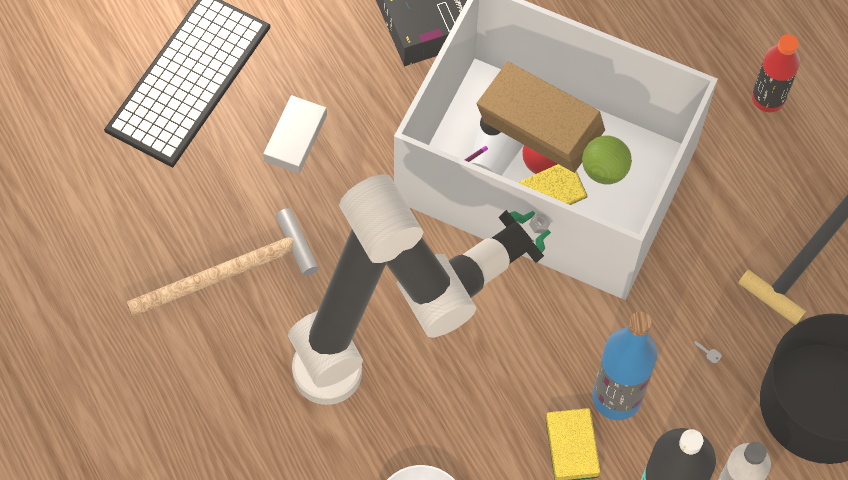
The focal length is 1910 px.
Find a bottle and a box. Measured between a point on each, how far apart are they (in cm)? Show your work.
Bottle: at (747, 463), depth ≈ 271.4 cm
Box: at (540, 116), depth ≈ 288.4 cm
Difference across the image ≈ 57.8 cm
Depth difference = 288.4 - 271.4 = 17.0 cm
Straight-line distance = √(difference across the image² + depth difference²) = √(57.8² + 17.0²) = 60.2 cm
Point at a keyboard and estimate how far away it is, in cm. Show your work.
Position in the image: (187, 79)
Opposite edges: (156, 56), (219, 100)
Size in the image = √((219 - 156)² + (100 - 56)²) = 77 px
Physical size ≈ 13.1 cm
Distance from the camera = focal length · physical size / size in the image = 1910 · 13.1 / 77 = 324.9 cm
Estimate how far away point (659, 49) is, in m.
3.165
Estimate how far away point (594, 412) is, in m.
2.897
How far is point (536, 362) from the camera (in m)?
2.930
